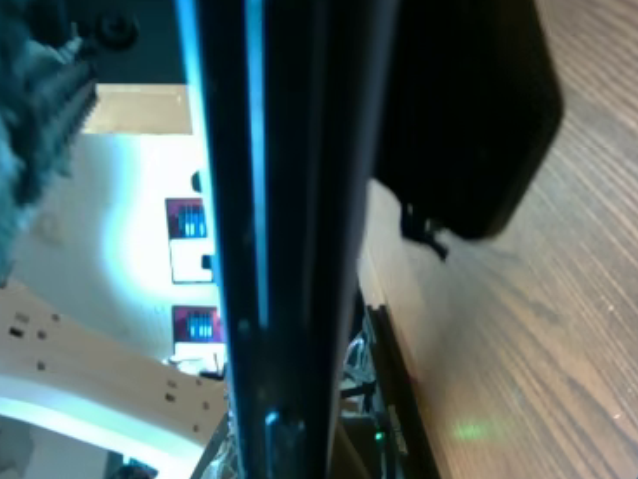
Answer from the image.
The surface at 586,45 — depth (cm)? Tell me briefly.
About 23.9cm.

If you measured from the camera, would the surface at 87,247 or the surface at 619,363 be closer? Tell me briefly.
The surface at 619,363 is closest.

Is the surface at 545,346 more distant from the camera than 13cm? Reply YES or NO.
YES

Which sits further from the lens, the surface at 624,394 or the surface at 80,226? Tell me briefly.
The farther one is the surface at 80,226.

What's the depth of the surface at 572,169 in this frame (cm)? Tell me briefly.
Around 25.0cm.

